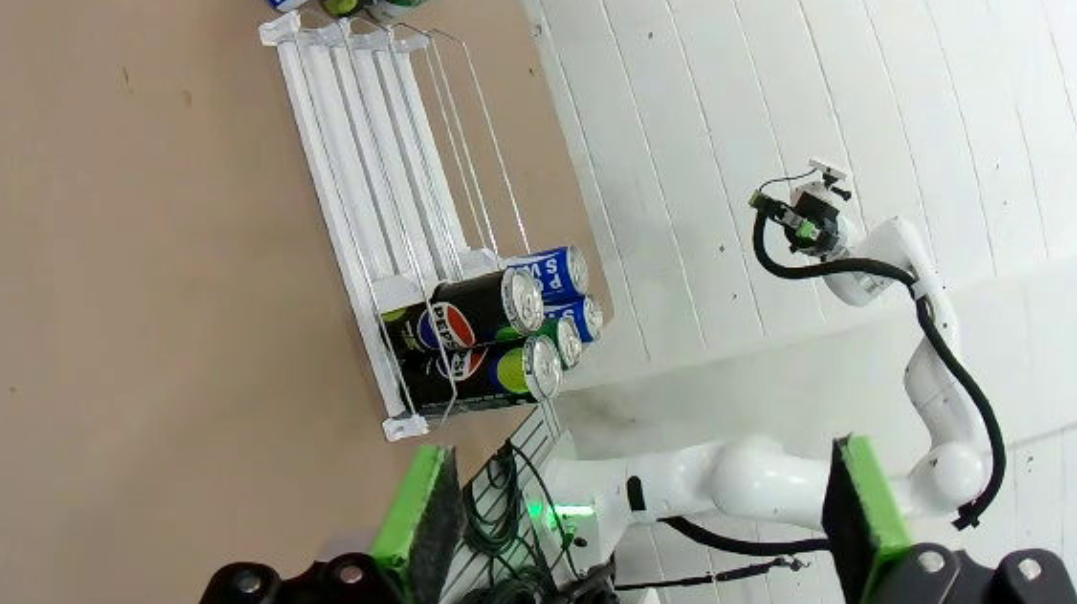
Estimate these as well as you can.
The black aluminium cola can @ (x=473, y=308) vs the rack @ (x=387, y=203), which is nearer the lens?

black aluminium cola can

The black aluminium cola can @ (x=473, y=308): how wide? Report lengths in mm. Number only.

52

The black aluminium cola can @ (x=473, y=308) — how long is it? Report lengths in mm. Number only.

136

